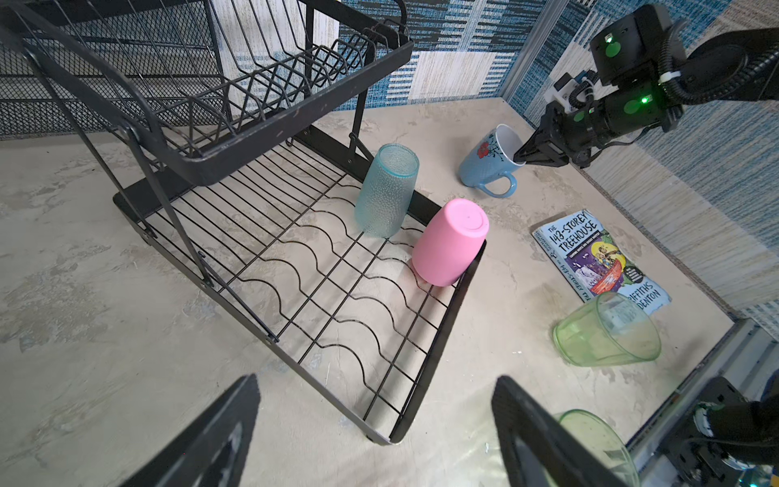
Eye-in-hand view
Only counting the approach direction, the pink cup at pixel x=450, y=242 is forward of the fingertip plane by 0.233 m.
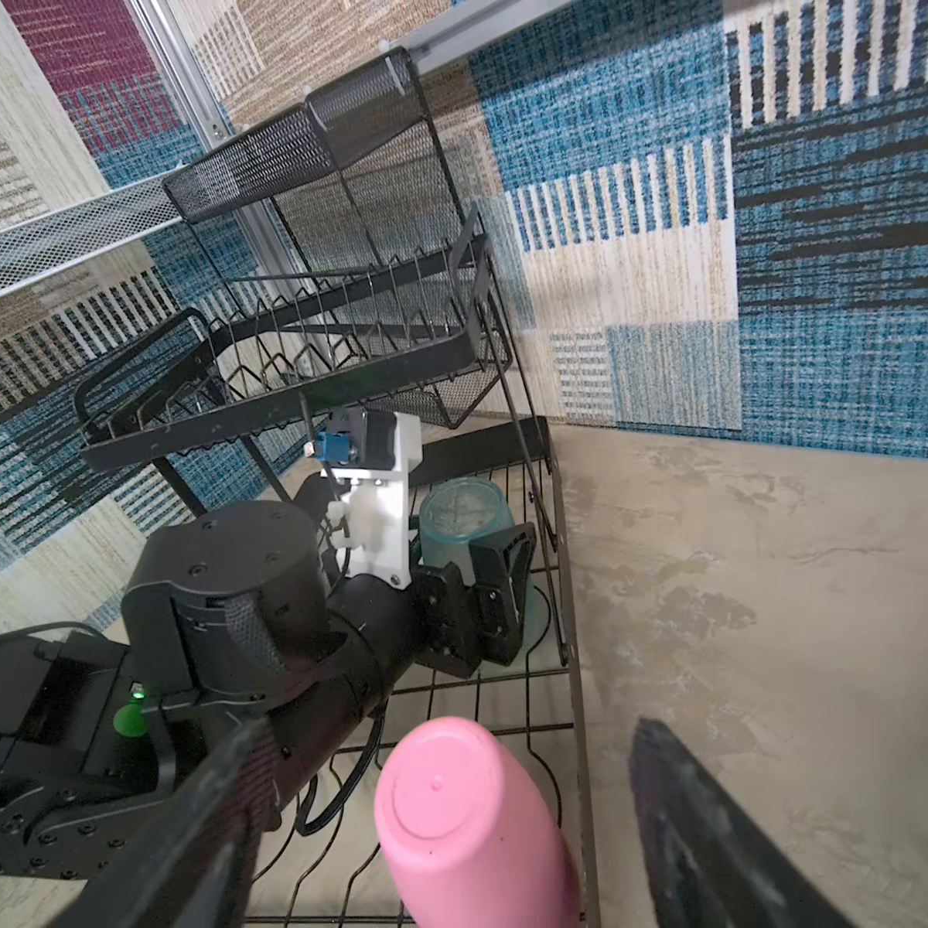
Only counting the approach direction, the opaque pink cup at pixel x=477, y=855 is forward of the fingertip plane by 0.055 m.
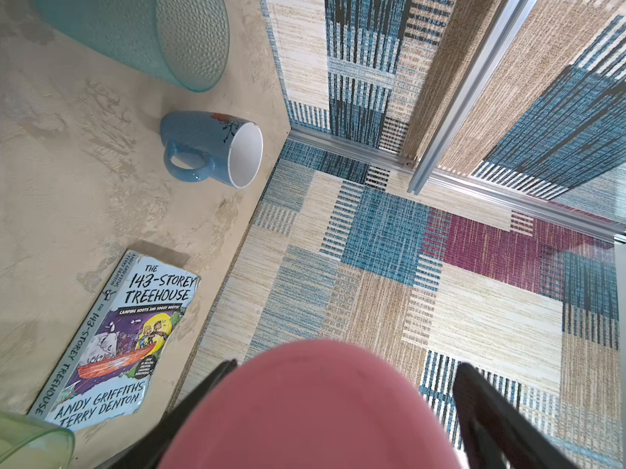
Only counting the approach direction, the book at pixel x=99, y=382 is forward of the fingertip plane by 0.140 m.
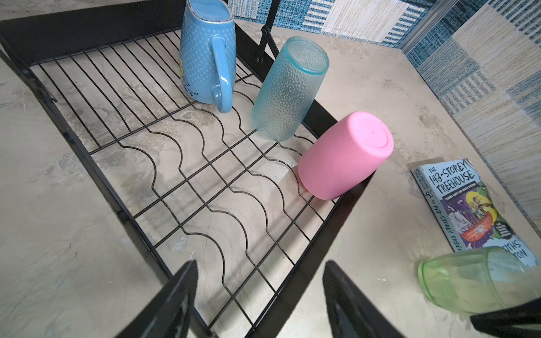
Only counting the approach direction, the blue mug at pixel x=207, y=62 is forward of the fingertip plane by 0.206 m.
